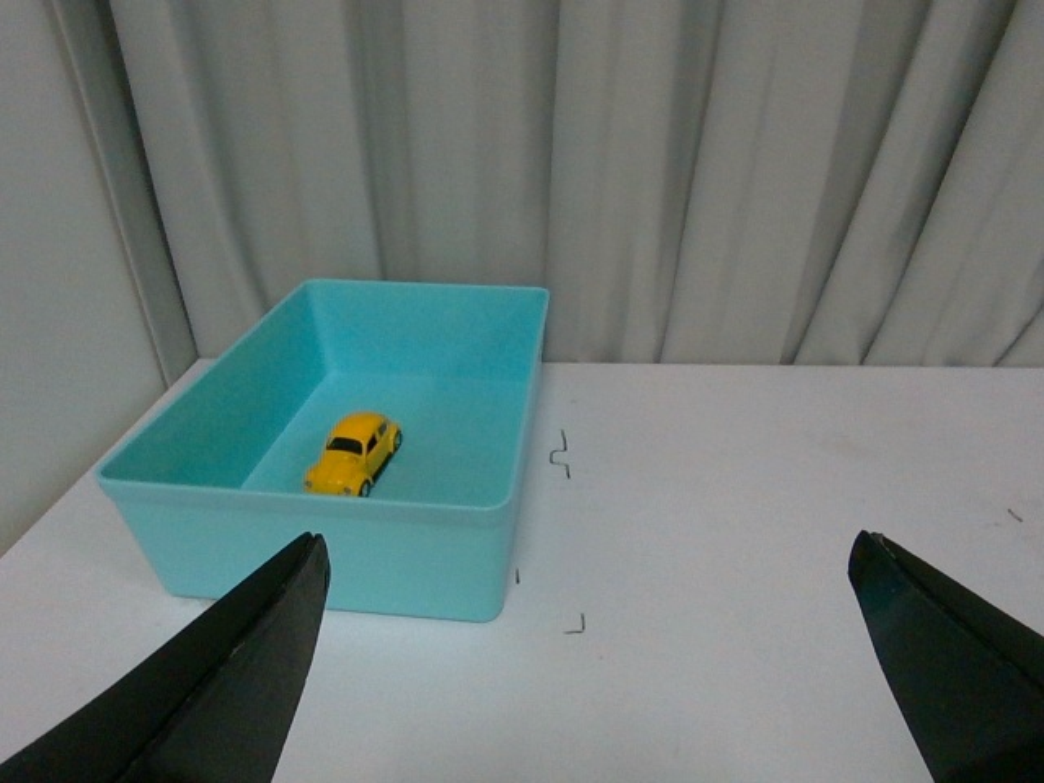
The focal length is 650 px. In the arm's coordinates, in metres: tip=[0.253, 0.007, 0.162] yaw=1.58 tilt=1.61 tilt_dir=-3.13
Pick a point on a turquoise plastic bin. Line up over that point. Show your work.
Turquoise plastic bin: at (491, 540)
Going straight down, the gripper lands: below the image
Error right in the image ≈ -0.021 m
Error up in the image ≈ 0.202 m
Image right, in the arm's axes = (cos(yaw), sin(yaw)) = (cos(1.58), sin(1.58)) = (-0.009, 1.000)
Image up, in the arm's axes = (-sin(yaw), cos(yaw)) = (-1.000, -0.009)
Move = error right * image right + error up * image up = -0.021 * (-0.009, 1.000) + 0.202 * (-1.000, -0.009) = (-0.202, -0.023) m
Goal = tip + move = (0.253, 0.007) + (-0.202, -0.023) = (0.051, -0.016) m
Length of the move = sqrt((-0.202)^2 + (-0.023)^2) = 0.203 m
Lined up before the move (within 0.02 m)? 0.203 >= 0.02, so no
